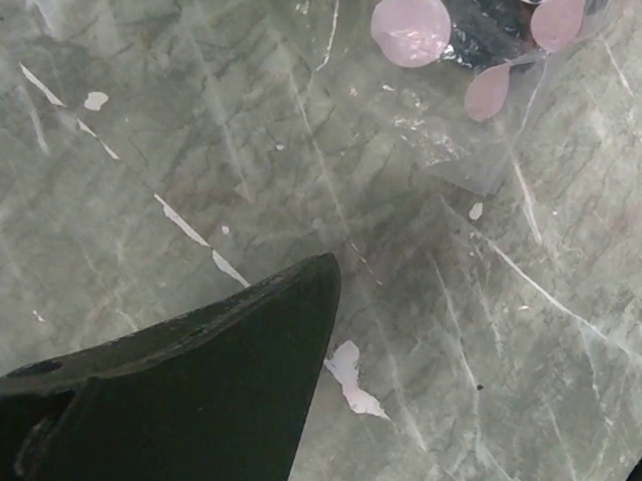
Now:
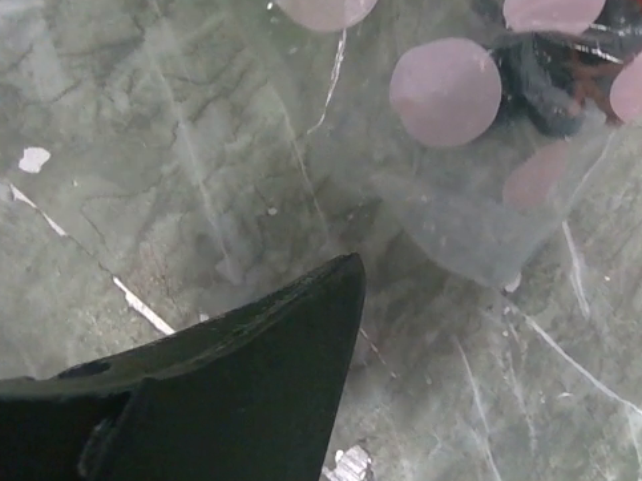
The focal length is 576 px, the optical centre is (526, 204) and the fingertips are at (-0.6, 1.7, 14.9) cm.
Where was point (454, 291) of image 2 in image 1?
[428, 216]
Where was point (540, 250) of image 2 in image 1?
[497, 187]
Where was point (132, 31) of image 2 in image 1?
[172, 8]
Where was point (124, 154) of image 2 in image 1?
[164, 99]
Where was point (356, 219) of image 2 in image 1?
[347, 156]
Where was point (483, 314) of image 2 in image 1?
[452, 236]
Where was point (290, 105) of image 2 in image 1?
[296, 62]
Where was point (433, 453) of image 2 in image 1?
[414, 350]
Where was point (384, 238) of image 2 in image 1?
[370, 171]
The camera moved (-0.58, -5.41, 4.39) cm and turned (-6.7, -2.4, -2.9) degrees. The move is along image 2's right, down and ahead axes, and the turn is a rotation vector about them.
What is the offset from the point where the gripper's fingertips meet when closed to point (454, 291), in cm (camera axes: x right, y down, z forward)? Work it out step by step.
Same point in image 1: (428, 216)
Lens distortion: small
Corrected for the turn = (428, 216) rotated by (6.7, 2.4, 2.9) degrees = (453, 144)
Parallax in y = 144 - 291 = -147 px
Pixels from centre = 144 - 204 = -60 px
Depth = (focal length * move down - pixels from centre * move ahead) / parallax = (576 * (-5.41) - (-60) * 4.39) / (-147) = (-3116.16 - (-263.4)) / (-147) = -2852.76 / (-147) = 19.4 cm
Right of the camera = (x - centre x) * depth / focal length = (454 - 526) * 19.4 / 576 = -2.4 cm
Down from the camera = (y - centre y) * depth / focal length = (291 - 204) * 19.4 / 576 = 2.9 cm
Offset = (right, down, depth) - fingertips = (-2.4, 2.9, 19.4) - (-0.6, 1.7, 14.9) = (-1.8, 1.2, 4.5) cm
Between the fingers? no
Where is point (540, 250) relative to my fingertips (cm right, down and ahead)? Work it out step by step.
Same point in image 1: (497, 187)
Lens distortion: small
Corrected for the turn = (497, 187) rotated by (6.7, 2.4, 2.9) degrees = (524, 118)
Parallax in y = 118 - 250 = -132 px
Pixels from centre = 118 - 204 = -86 px
Depth = (focal length * move down - pixels from centre * move ahead) / parallax = (576 * (-5.41) - (-86) * 4.39) / (-132) = (-3116.16 - (-377.54)) / (-132) = -2738.62 / (-132) = 20.7 cm
Right of the camera = (x - centre x) * depth / focal length = (540 - 526) * 20.7 / 576 = 0.5 cm
Down from the camera = (y - centre y) * depth / focal length = (250 - 204) * 20.7 / 576 = 1.7 cm
Offset = (right, down, depth) - fingertips = (0.5, 1.7, 20.7) - (-0.6, 1.7, 14.9) = (1.1, 0.0, 5.8) cm
Between the fingers? no
